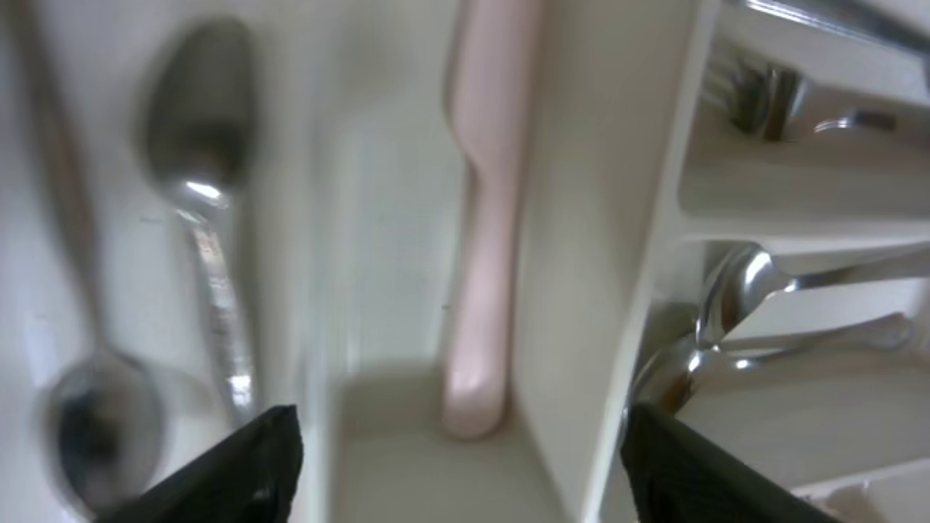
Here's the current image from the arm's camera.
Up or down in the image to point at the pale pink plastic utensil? Up
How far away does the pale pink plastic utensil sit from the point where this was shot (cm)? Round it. About 14 centimetres
